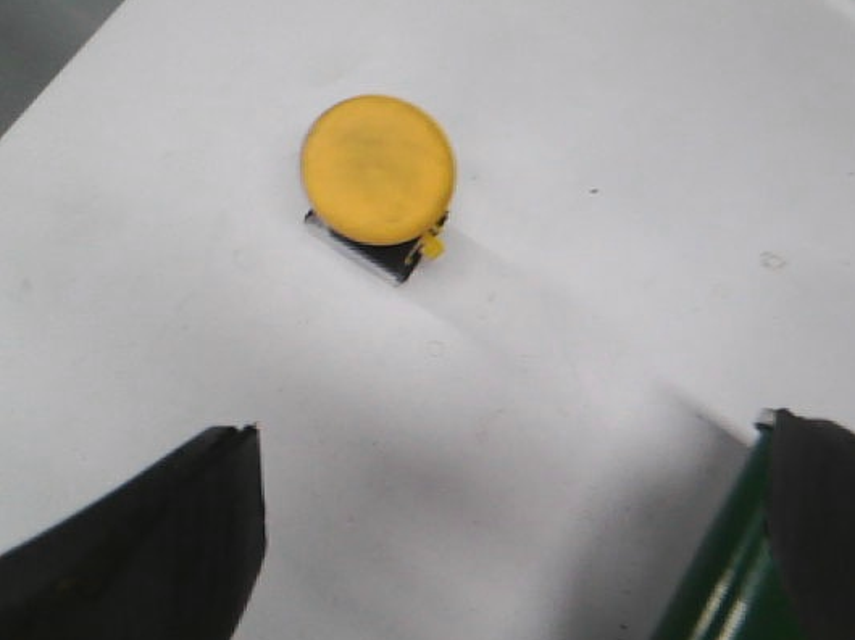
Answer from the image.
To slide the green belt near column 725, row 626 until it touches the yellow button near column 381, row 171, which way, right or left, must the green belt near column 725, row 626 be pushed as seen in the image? left
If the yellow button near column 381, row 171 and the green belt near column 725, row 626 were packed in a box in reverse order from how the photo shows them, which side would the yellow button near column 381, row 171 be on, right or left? right
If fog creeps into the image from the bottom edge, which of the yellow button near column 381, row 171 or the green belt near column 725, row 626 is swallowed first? the green belt
